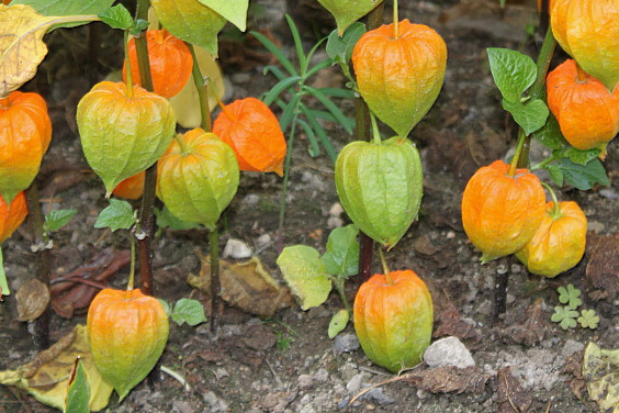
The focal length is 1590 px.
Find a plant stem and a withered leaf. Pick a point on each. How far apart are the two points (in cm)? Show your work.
Plant stem: pixel (215, 278), depth: about 80.0 cm
Withered leaf: pixel (245, 287), depth: about 83.4 cm
Difference in the image plane: about 1.4 cm
Depth difference = 83.4 - 80.0 = 3.4 cm
Straight-line distance = sqrt(difference in the image plane^2 + depth difference^2) = sqrt(1.4^2 + 3.4^2) = 3.7 cm
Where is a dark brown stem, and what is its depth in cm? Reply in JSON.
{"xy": [41, 261], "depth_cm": 78.7}
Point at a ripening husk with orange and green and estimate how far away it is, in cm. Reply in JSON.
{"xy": [400, 73], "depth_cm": 69.7}
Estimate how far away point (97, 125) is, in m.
0.682
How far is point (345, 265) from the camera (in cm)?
80.9
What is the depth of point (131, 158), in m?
0.687
